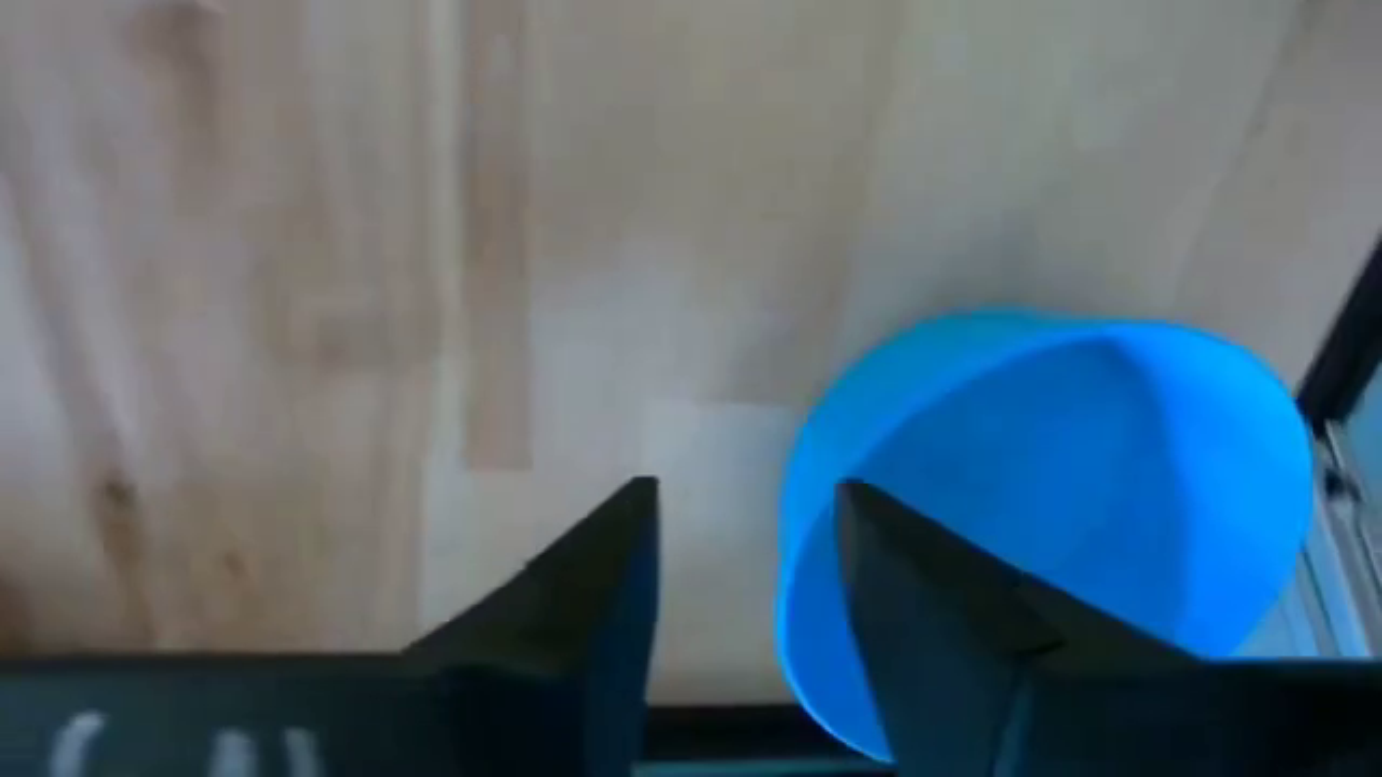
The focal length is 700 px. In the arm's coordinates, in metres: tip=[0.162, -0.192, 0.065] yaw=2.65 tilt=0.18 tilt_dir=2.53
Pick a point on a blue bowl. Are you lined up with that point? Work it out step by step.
Blue bowl: pixel (1095, 441)
Spot straight below the gripper: (692, 378)
Gap right in the picture ≈ 0.108 m
Gap up in the picture ≈ -0.022 m
Picture right, in the arm's axes = (cos(yaw), sin(yaw)) = (cos(2.65), sin(2.65)) = (-0.882, 0.472)
Picture up, in the arm's axes = (-sin(yaw), cos(yaw)) = (-0.472, -0.882)
Move = gap right × picture right + gap up × picture up = 0.108 × (-0.882, 0.472) + (-0.022) × (-0.472, -0.882) = (-0.085, 0.070) m
New position = tip + move = (0.162, -0.192) + (-0.085, 0.070) = (0.077, -0.122) m
Length of the move = √((-0.085)² + 0.070²) = 0.110 m
Lined up (within 0.02 m)? 0.110 ≥ 0.02, so no
